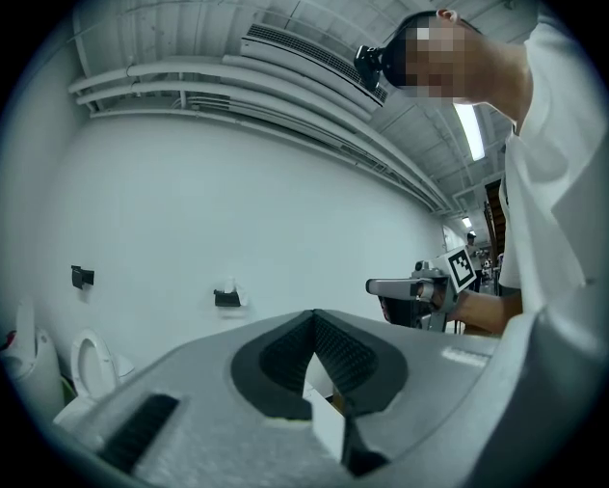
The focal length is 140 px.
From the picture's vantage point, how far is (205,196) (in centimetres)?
89.8

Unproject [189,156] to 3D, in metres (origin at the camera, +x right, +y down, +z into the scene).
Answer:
(-0.920, -0.693, 0.876)

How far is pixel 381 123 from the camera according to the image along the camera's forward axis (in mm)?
1440

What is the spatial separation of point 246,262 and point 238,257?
0.065 meters

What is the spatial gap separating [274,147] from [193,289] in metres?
1.369

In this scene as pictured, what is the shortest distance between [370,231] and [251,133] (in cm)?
161.3

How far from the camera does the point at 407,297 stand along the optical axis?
0.598 feet

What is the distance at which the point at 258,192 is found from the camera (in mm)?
1079

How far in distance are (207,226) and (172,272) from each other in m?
0.376

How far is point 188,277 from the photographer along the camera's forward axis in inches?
29.99

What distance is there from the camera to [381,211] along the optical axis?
172.7 cm

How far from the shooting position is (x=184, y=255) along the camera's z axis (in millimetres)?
776

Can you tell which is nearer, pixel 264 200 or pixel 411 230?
pixel 264 200

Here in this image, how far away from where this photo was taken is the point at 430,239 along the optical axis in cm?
238.3

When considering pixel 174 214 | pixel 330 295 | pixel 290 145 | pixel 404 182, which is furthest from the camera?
pixel 404 182

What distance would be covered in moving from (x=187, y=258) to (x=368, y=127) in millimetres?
1853

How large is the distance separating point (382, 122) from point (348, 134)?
78.9 centimetres

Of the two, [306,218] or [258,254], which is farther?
[306,218]

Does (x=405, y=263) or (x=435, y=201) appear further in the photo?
(x=435, y=201)

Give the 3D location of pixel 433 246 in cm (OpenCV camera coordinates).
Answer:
(263.1, 5.7, 239.9)

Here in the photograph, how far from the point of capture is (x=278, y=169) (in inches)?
47.34

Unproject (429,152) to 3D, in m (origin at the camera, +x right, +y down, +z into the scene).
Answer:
(2.040, -1.491, 1.693)

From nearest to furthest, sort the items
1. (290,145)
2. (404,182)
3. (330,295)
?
1. (330,295)
2. (290,145)
3. (404,182)
